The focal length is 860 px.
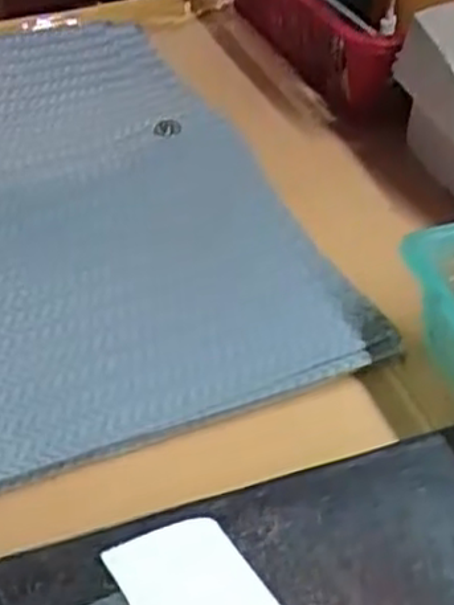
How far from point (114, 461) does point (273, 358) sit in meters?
0.10

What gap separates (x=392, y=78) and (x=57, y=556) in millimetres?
383

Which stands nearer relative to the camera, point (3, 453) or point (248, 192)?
point (3, 453)

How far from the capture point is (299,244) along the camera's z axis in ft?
1.65

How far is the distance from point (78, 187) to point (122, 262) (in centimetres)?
7.2

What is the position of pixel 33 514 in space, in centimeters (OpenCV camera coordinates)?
(-9.0, 9.8, 38.6)

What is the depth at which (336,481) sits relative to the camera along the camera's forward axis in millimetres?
371

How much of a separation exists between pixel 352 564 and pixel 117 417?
0.13 meters

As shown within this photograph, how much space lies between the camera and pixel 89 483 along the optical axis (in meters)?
0.40

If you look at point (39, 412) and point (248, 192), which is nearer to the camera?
point (39, 412)

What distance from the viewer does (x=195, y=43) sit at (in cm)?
70.1

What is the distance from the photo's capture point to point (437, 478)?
373 millimetres

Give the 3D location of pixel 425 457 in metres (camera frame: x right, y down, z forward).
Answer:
(0.087, 0.068, 0.382)

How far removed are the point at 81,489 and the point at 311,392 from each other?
124 mm

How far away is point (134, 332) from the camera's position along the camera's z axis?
440 millimetres

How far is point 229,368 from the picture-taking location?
1.411 ft

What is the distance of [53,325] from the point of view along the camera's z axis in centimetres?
44.6

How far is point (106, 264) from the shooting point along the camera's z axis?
0.48 metres

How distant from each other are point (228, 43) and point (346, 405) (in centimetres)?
34.7

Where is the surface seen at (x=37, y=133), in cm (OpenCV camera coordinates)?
(-11.9, -10.5, 55.6)
